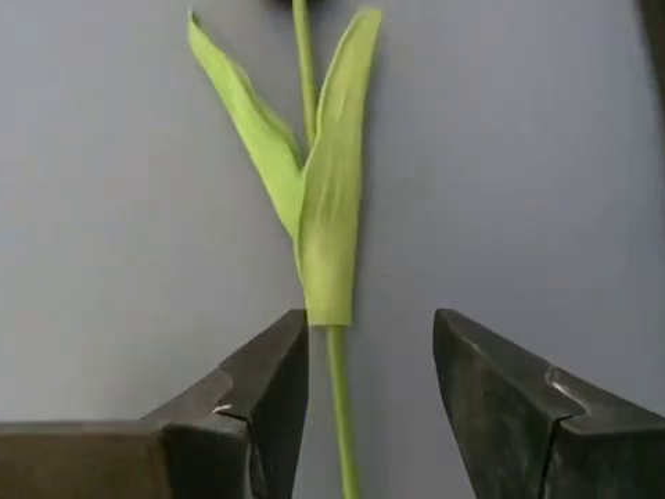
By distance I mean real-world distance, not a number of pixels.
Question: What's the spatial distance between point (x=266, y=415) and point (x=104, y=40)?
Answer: 0.144 meters.

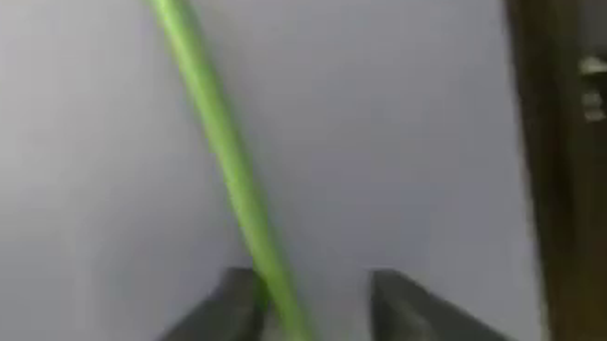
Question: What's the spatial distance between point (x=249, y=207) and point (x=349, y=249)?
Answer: 0.018 meters.

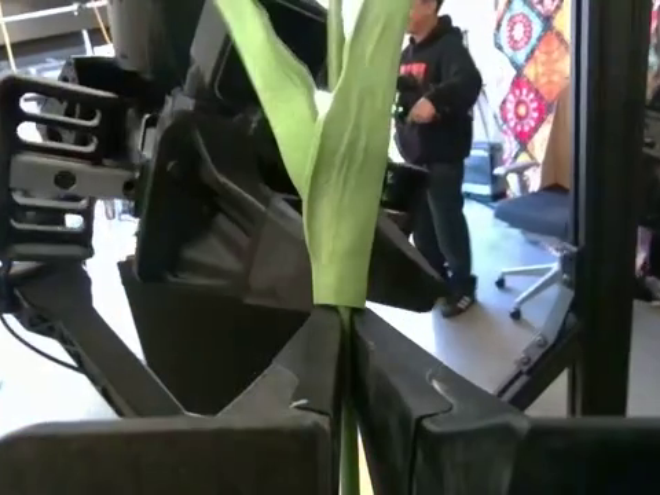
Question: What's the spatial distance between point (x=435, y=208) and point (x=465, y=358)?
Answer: 0.755 meters.

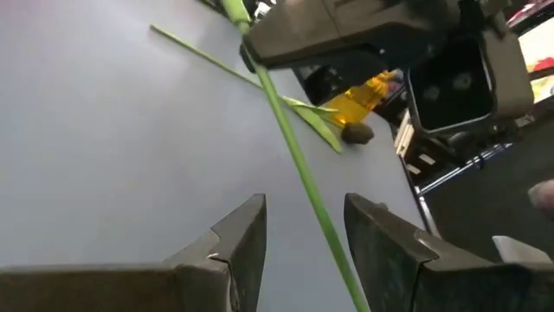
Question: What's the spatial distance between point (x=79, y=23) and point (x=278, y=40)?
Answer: 0.268 meters.

